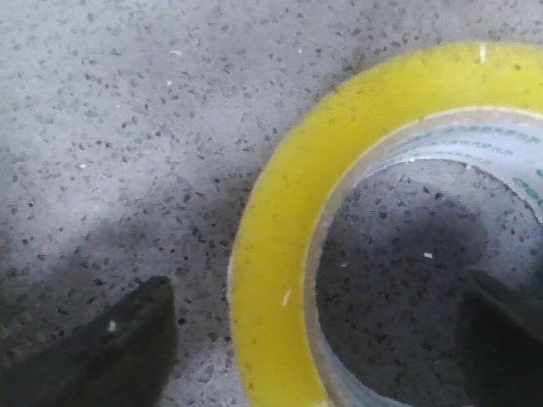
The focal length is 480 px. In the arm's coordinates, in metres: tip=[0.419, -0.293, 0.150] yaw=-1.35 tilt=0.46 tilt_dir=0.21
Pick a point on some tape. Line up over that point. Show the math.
Tape: pixel (529, 115)
Spot straight below the gripper: (311, 331)
Offset right in the picture ≈ 0.043 m
Offset up in the picture ≈ 0.050 m
Picture right, in the arm's axes = (cos(yaw), sin(yaw)) = (cos(-1.35), sin(-1.35)) = (0.219, -0.976)
Picture up, in the arm's axes = (-sin(yaw), cos(yaw)) = (0.976, 0.219)
Move = offset right × picture right + offset up × picture up = 0.043 × (0.219, -0.976) + 0.050 × (0.976, 0.219) = (0.058, -0.031) m
New position = tip + move = (0.419, -0.293) + (0.058, -0.031) = (0.477, -0.324) m
Distance to move = √(0.058² + (-0.031)²) = 0.066 m
Lined up before the move (within 0.02 m)? 0.066 ≥ 0.02, so no
